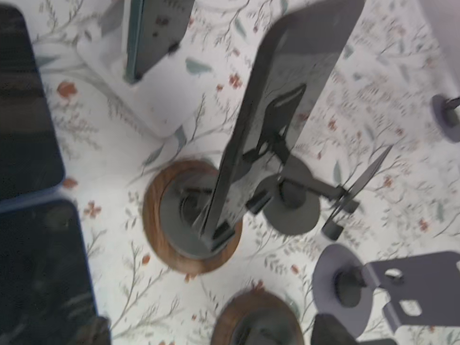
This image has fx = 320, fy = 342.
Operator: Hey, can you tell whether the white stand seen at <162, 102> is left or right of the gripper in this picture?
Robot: Left
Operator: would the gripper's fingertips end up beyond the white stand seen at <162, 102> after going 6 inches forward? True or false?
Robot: False
